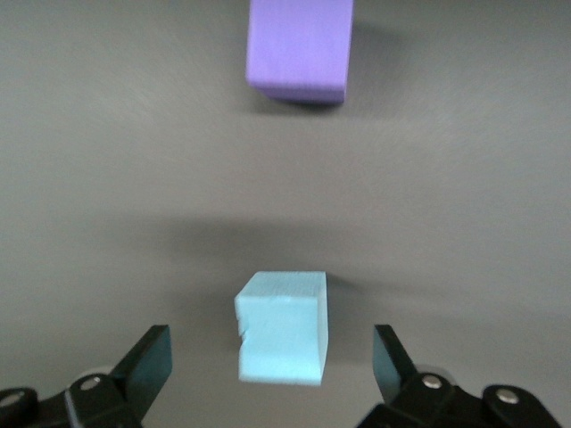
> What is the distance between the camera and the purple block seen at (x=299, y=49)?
About 203 millimeters.
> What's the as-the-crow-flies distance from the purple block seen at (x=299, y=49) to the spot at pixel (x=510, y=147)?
Looks like 168 millimeters.
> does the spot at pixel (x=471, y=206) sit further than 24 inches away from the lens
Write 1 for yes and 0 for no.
0
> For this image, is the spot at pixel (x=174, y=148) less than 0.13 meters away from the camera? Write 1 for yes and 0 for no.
0
